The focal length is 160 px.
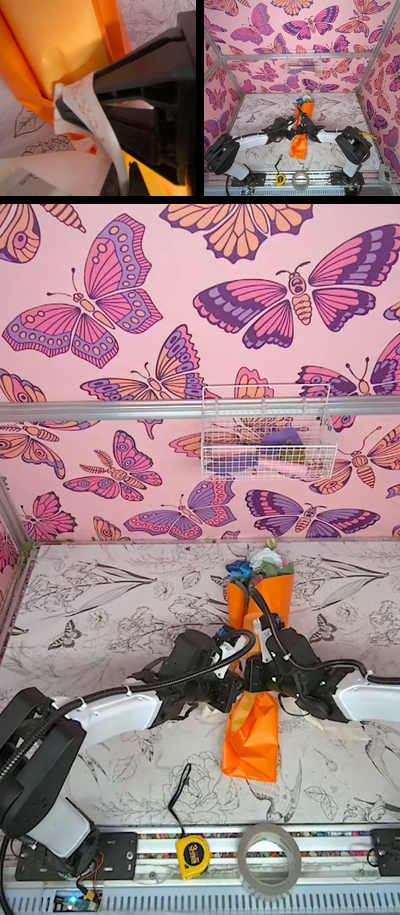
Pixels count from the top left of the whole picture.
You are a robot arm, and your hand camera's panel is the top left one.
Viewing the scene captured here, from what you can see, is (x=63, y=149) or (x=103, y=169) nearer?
(x=103, y=169)

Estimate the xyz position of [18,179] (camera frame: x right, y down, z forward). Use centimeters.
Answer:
(-6.3, 6.2, 14.8)

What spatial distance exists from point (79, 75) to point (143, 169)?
7.5 centimetres

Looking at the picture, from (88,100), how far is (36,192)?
10.8 centimetres

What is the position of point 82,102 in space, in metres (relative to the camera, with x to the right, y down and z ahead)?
(-0.007, 0.002, 0.084)

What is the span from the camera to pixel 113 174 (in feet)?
0.273

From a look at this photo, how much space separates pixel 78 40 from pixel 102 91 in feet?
0.121

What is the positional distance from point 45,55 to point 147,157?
8.0cm

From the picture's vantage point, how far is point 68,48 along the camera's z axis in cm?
9.5

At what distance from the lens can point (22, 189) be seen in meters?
0.147

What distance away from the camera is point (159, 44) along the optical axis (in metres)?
0.069

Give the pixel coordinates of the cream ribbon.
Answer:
(60, 167)

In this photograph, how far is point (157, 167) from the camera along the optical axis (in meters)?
0.084

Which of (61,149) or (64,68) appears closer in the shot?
(64,68)

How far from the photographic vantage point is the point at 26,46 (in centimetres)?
10.0

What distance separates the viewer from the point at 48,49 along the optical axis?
0.315 ft

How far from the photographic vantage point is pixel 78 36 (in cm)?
9.1
